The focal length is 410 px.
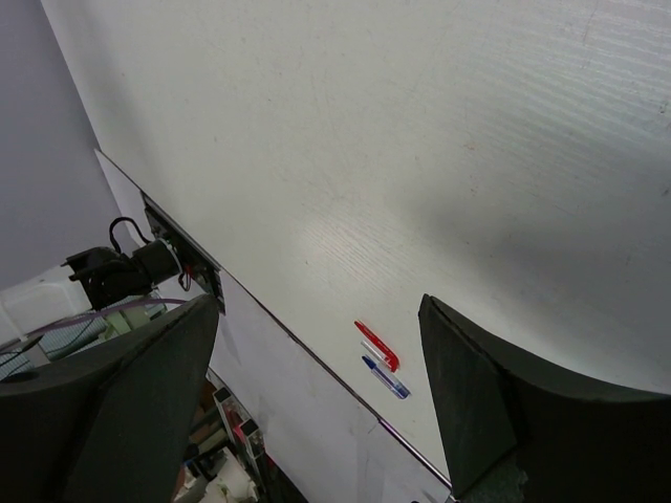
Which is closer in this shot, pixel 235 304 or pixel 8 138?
pixel 235 304

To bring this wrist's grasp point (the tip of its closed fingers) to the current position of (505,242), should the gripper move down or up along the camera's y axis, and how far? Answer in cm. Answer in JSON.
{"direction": "up", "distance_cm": 2.4}

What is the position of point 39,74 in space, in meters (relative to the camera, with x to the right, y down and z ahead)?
(-0.480, -0.296, 0.657)

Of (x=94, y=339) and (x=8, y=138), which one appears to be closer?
(x=8, y=138)

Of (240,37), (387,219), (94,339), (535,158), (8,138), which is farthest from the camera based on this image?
(94,339)

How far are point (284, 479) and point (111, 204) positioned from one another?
2.455 feet

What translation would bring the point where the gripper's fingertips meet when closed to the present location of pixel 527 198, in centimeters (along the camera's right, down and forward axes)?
(9.2, -4.3, 3.2)

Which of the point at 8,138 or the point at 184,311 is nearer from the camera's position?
the point at 184,311

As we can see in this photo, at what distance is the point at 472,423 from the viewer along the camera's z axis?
0.093 metres

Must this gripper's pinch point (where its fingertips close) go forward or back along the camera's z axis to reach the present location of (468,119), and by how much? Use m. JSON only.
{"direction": "forward", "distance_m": 0.036}

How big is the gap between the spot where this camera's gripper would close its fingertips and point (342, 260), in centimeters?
17.2

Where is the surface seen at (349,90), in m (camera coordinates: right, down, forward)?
(0.008, -0.094, 0.230)

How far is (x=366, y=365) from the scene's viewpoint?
0.374 meters

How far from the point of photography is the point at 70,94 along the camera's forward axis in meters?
0.700

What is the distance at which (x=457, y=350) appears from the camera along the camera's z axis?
105 millimetres

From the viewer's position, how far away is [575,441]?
55 mm

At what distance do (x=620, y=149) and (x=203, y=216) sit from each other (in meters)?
0.447

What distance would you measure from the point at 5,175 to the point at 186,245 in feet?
1.243

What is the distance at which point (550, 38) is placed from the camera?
0.146m

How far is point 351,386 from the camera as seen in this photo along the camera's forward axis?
0.422m

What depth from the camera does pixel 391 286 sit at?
0.949ft

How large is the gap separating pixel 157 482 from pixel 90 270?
1.731 ft

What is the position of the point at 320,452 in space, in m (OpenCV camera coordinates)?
(-0.024, 0.298, 0.626)

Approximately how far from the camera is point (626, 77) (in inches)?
5.33

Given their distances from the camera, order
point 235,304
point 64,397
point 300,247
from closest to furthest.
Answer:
point 64,397 < point 300,247 < point 235,304

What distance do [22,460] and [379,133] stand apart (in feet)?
0.685

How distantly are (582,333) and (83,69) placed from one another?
70.1 cm
